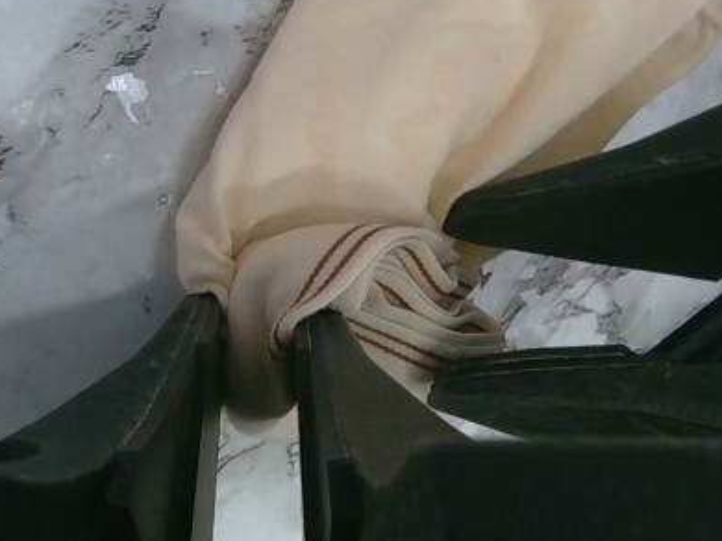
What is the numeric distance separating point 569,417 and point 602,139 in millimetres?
95

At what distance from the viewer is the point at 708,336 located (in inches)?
15.31

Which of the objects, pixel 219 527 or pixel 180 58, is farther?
pixel 219 527

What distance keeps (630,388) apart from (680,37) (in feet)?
0.444

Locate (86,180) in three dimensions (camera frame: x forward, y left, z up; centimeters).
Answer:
(12.6, 4.9, 1.6)

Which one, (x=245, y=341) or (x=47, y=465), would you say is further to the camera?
(x=245, y=341)

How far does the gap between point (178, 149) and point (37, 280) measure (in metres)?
0.036

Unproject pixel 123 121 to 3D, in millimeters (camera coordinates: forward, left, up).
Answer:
(126, 43, 27)

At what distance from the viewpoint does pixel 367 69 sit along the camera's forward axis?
149 millimetres

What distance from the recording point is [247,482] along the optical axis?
0.189 metres

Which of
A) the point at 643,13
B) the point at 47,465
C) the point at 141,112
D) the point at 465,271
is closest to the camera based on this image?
the point at 47,465

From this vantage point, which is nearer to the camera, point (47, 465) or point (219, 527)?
point (47, 465)

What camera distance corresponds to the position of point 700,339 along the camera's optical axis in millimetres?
385

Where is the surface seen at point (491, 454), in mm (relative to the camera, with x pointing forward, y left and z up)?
(34, -6, -8)

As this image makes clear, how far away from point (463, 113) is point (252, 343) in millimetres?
71

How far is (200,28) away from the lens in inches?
5.12

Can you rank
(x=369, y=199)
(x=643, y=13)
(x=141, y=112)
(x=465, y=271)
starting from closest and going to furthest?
(x=141, y=112) < (x=369, y=199) < (x=465, y=271) < (x=643, y=13)

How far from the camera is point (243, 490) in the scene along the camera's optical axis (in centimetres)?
18.9

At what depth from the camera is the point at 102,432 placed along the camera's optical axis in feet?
0.254

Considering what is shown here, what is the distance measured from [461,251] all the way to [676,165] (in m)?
0.054

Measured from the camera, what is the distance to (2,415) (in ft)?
0.435

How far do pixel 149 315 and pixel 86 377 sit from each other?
1.7cm

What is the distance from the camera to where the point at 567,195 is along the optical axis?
0.155 metres
